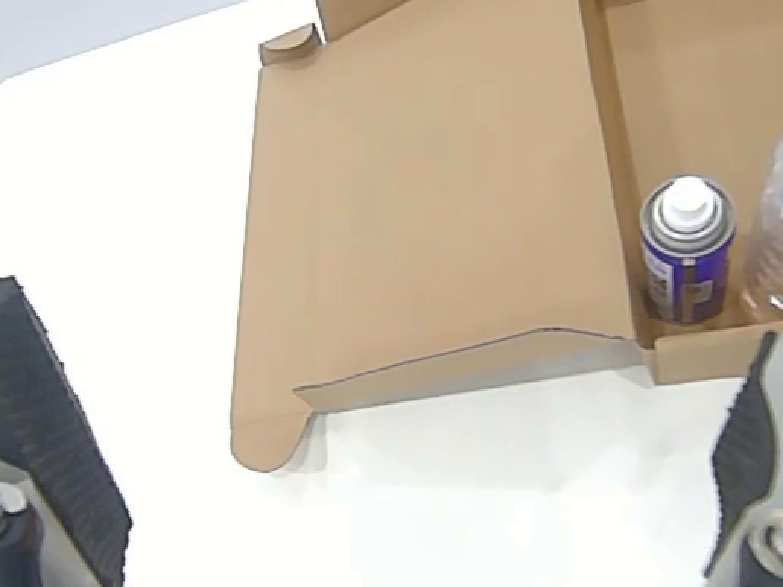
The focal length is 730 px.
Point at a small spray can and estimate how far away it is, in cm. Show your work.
Pixel: (687, 222)
Opposite edges: (643, 250), (730, 250)
Span in pixels = 730 − 643 = 87 px
True span ≈ 4.1 cm
Distance from the camera = focal length × true span ÷ span in pixels = 730 × 4.1 ÷ 87 = 34.4 cm
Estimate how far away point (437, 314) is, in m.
0.436
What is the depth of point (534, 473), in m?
0.419
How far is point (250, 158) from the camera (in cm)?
57.6
